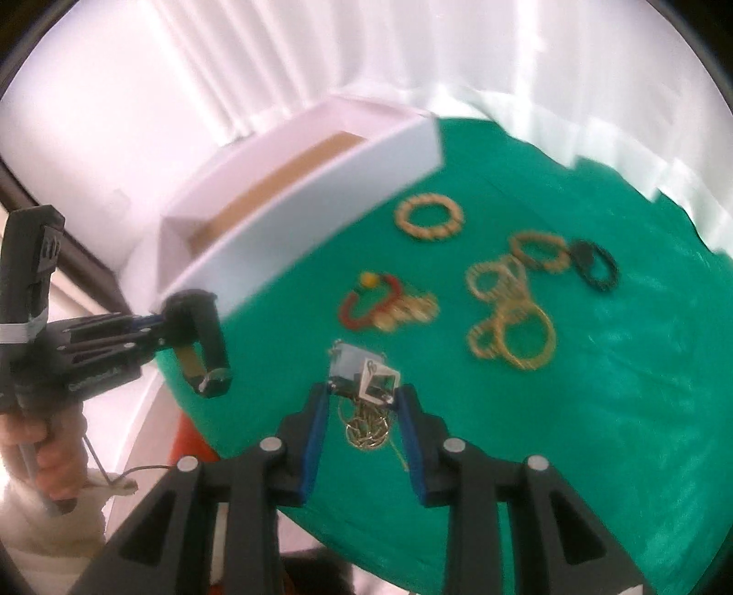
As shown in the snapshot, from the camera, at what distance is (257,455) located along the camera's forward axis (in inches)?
2.70

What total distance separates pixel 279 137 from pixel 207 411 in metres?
0.546

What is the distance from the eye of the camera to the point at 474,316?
0.278m

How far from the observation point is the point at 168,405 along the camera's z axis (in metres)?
1.164

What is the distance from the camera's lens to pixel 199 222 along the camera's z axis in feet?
1.741

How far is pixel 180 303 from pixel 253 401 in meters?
0.181

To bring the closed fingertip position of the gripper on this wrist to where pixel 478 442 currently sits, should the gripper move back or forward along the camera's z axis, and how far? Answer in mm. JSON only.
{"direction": "forward", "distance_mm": 90}

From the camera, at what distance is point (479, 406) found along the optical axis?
23.4cm

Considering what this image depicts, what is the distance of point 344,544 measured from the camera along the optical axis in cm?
19.9

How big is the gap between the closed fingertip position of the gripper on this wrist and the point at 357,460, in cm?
15.1

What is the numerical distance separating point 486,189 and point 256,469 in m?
0.430

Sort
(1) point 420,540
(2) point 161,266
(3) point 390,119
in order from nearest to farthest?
(1) point 420,540
(2) point 161,266
(3) point 390,119

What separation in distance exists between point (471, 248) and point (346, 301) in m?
0.166

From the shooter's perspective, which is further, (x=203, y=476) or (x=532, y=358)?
(x=532, y=358)

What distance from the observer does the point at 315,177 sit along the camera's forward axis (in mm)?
315

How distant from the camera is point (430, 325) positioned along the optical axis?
0.288 meters

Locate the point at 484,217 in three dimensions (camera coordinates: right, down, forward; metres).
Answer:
(0.164, -0.132, 0.336)

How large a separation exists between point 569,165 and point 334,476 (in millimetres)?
570

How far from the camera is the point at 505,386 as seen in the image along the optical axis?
23.5 centimetres

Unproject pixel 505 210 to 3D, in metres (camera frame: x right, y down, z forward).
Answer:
(0.196, -0.145, 0.331)

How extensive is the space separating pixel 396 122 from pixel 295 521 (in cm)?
57.5

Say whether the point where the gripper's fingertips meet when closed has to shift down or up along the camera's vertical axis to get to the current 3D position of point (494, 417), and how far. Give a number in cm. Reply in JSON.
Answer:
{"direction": "down", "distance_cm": 5.7}

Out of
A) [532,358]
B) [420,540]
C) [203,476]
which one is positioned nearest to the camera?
[203,476]

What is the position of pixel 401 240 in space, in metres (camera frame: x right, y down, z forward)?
(0.051, -0.098, 0.355)

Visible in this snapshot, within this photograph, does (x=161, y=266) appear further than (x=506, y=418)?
Yes

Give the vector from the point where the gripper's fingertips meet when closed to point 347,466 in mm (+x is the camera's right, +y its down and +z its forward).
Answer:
(-16, 108, 112)

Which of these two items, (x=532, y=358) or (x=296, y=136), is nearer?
(x=532, y=358)
